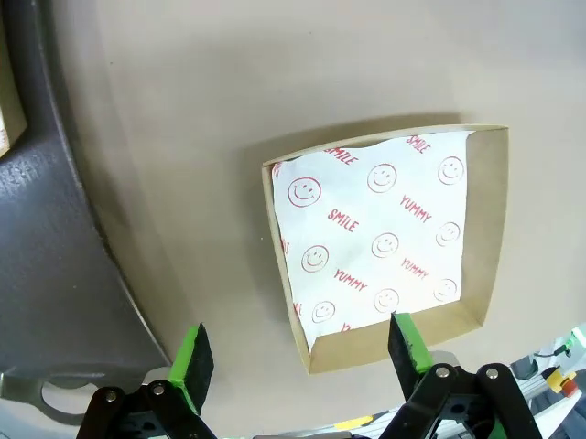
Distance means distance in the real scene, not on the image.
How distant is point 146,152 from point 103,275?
87mm

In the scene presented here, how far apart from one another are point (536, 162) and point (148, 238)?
260 mm

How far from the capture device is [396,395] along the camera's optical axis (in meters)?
0.274

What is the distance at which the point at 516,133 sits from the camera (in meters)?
0.176

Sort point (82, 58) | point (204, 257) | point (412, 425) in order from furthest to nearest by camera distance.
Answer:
point (204, 257) → point (82, 58) → point (412, 425)

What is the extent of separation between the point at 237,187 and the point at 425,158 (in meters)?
0.107

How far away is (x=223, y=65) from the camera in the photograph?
0.149m

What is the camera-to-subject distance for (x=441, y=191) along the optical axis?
188mm

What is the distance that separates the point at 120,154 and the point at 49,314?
14.4 centimetres

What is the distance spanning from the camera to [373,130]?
169mm

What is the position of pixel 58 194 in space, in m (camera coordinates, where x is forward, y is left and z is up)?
(0.161, 0.138, 0.018)

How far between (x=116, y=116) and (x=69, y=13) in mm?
70

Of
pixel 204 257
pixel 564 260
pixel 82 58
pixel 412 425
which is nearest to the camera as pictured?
pixel 412 425

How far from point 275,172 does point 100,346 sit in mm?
190

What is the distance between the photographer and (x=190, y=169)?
169mm

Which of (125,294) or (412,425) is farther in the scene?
(125,294)

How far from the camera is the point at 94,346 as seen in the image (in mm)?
213

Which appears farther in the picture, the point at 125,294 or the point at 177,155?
the point at 125,294

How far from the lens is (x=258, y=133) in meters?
0.165

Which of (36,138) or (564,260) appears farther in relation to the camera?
(564,260)

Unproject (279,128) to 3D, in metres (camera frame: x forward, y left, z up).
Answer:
(0.165, 0.007, 0.049)

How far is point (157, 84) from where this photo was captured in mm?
149

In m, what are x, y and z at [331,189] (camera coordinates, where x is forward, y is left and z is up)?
(0.180, -0.022, 0.019)
